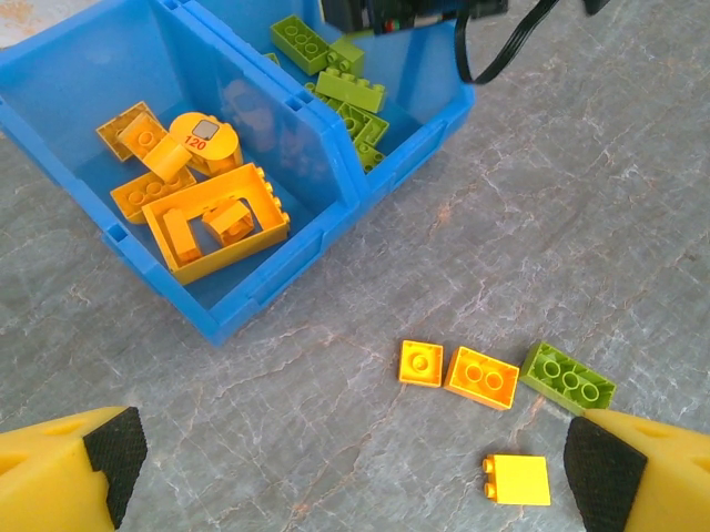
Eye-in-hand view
To drag the orange brick at (518, 480) toward the middle of the image, which side of it do you hold, right or left? Left
Which of the loose green brick at (568, 378) or the orange brick at (518, 480) sits with a smaller gap to the image's upper border? The loose green brick
Working up from the photo's lower edge, would the orange brick at (518, 480) be met sooner than the loose green brick at (568, 378)? Yes
